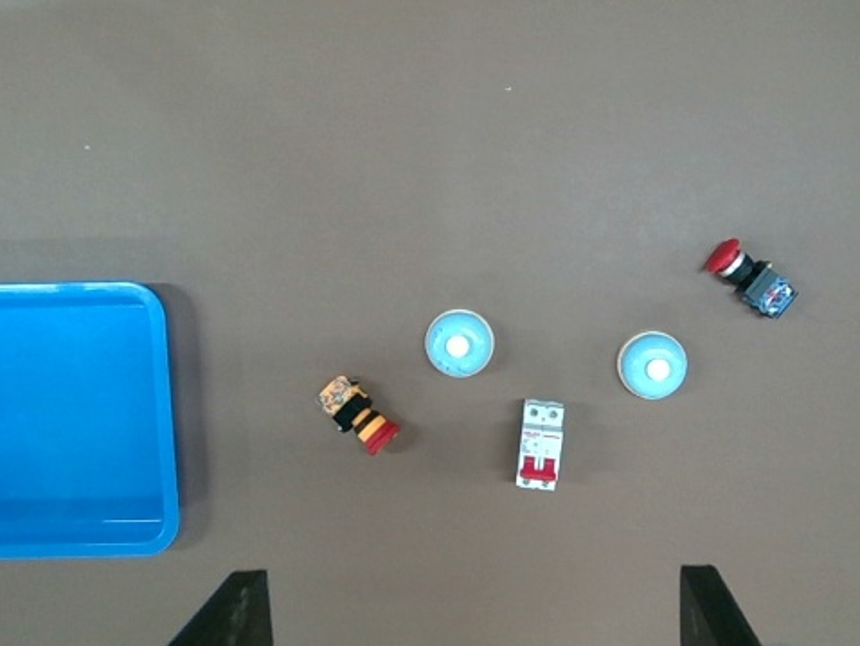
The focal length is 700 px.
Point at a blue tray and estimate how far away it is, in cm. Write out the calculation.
Position in the image: (58, 454)
Endpoints: (56, 285), (60, 557)
Size in the image = √((60 - 56)² + (557 - 285)²) = 272 px
Physical size ≈ 26.1 cm
Depth = focal length · physical size / size in the image = 700 · 26.1 / 272 = 67.2 cm
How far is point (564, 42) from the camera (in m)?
0.641
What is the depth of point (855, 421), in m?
0.663
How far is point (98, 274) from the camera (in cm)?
67.0
